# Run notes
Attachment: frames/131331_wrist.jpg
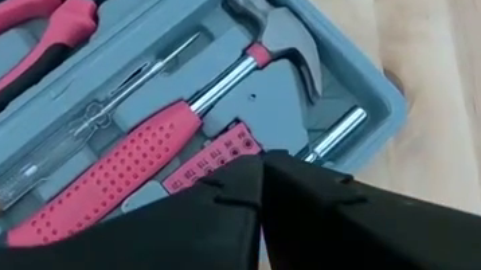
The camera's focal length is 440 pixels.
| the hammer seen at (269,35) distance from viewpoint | 22.5 cm |
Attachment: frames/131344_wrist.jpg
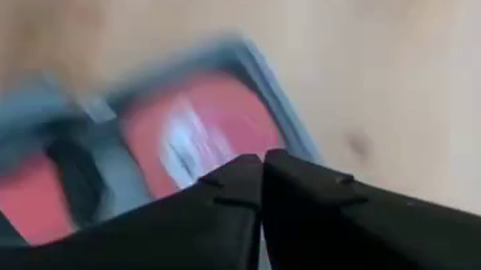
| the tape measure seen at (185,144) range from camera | 18.1 cm |
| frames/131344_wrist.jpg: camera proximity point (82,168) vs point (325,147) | Point (82,168) |
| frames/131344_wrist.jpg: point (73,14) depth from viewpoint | 20.0 cm |
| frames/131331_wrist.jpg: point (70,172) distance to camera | 21.2 cm |
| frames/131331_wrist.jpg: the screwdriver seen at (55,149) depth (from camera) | 21.0 cm |
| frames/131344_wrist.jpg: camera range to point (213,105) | 18.4 cm |
